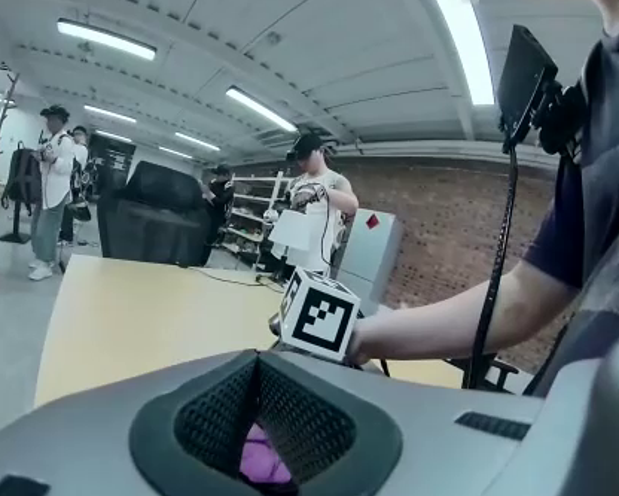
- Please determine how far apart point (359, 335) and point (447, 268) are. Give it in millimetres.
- About 3120 millimetres.
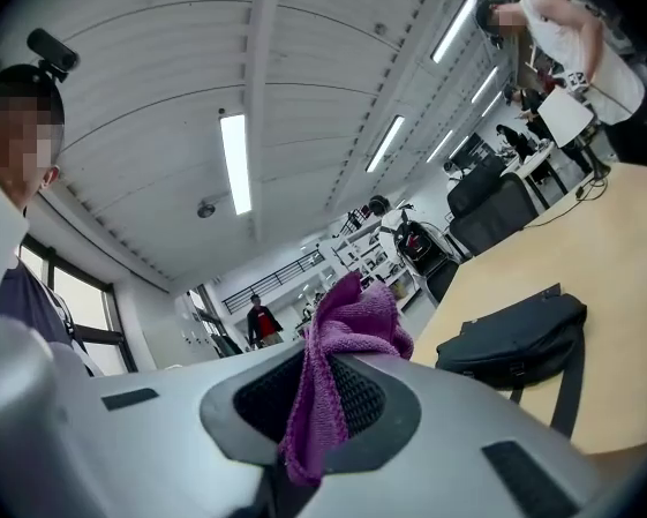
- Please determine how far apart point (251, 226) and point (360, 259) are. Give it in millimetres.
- About 2208 millimetres.
